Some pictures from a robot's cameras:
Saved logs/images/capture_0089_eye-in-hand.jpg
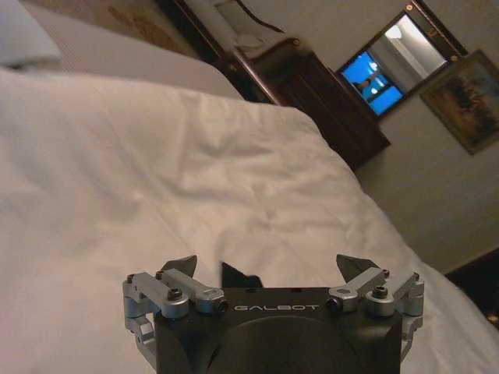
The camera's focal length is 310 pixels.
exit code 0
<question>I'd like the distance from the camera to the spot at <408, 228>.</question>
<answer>Roughly 11 ft.</answer>
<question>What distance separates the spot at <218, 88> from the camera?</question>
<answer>Roughly 5 ft.</answer>
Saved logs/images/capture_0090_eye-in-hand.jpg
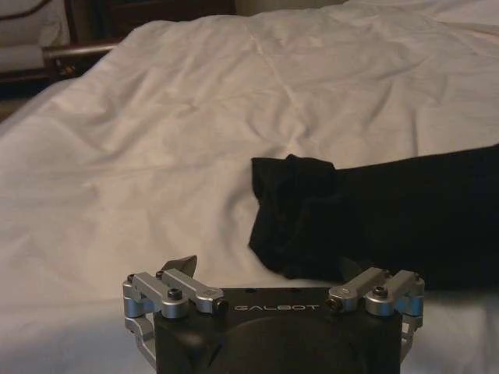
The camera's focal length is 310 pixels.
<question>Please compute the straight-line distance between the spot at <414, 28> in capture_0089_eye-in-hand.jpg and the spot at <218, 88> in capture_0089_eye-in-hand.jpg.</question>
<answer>Roughly 8 ft.</answer>
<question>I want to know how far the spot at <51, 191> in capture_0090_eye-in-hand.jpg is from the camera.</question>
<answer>Roughly 1 ft.</answer>
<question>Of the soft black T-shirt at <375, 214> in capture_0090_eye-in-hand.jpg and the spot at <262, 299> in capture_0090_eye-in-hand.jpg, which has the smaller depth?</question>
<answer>The spot at <262, 299> in capture_0090_eye-in-hand.jpg.</answer>
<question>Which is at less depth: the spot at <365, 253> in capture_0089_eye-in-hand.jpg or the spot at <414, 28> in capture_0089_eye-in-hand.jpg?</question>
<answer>The spot at <365, 253> in capture_0089_eye-in-hand.jpg.</answer>
